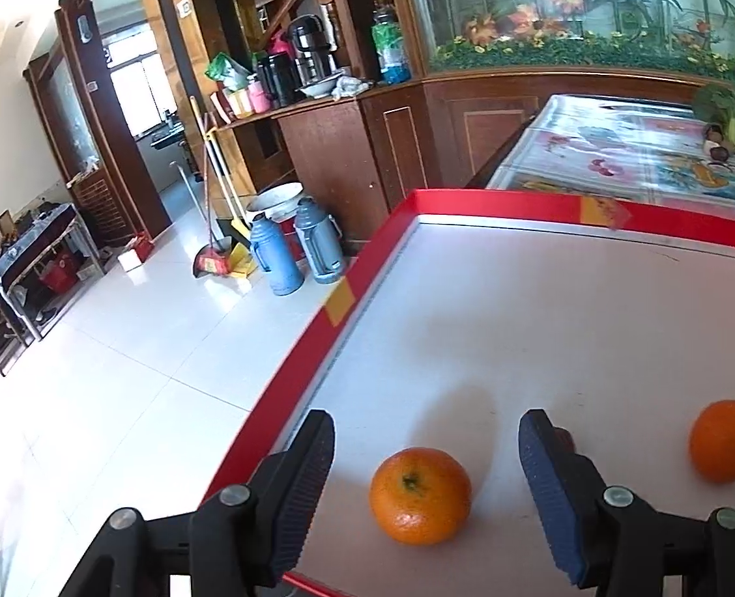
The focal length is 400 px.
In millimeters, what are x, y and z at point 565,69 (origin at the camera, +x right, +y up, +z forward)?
(583, 726, 985)

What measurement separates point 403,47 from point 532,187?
1.197m

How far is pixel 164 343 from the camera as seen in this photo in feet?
5.572

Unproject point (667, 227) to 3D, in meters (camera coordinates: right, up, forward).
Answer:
(0.194, 0.050, 0.206)

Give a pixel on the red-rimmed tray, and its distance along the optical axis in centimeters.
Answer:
[560,206], 24.1 centimeters

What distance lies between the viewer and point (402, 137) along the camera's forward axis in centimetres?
138.0

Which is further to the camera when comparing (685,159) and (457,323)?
(685,159)

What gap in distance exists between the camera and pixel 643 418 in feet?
0.427

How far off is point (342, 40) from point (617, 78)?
98.7 cm

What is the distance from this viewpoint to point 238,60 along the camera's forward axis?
1.647 metres

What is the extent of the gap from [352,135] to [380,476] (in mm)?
1411

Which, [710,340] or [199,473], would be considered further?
[199,473]

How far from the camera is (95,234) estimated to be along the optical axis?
3.328m

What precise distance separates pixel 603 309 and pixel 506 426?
0.090 meters

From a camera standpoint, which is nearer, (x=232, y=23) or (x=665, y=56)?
(x=665, y=56)

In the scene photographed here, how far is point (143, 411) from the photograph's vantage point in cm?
137.3

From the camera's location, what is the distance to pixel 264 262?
1.611m

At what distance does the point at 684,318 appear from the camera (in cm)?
16.4
